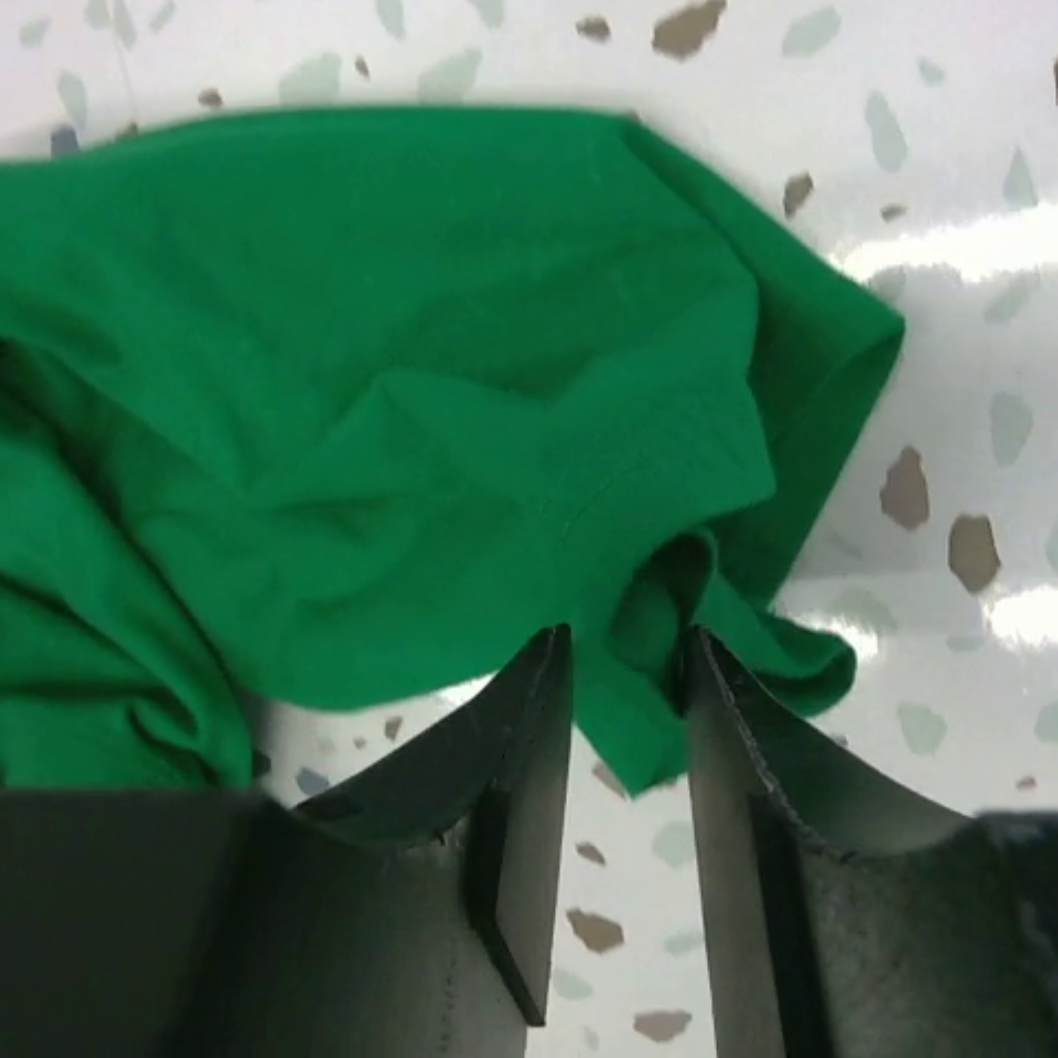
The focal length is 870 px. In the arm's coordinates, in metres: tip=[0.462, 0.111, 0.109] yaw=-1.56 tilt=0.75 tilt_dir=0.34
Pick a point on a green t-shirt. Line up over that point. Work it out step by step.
Green t-shirt: pixel (351, 375)
Spot straight below the gripper: (672, 601)
Error right in the image ≈ -0.097 m
Error up in the image ≈ 0.047 m
Image right, in the arm's axes = (cos(yaw), sin(yaw)) = (cos(-1.56), sin(-1.56)) = (0.011, -1.000)
Image up, in the arm's axes = (-sin(yaw), cos(yaw)) = (1.000, 0.011)
Move = error right · image right + error up · image up = -0.097 · (0.011, -1.000) + 0.047 · (1.000, 0.011) = (0.046, 0.098) m
New position = tip + move = (0.462, 0.111) + (0.046, 0.098) = (0.508, 0.209) m
Length of the move = √(0.046² + 0.098²) = 0.108 m
Lined up before moving (within 0.02 m)? 0.108 ≥ 0.02, so no
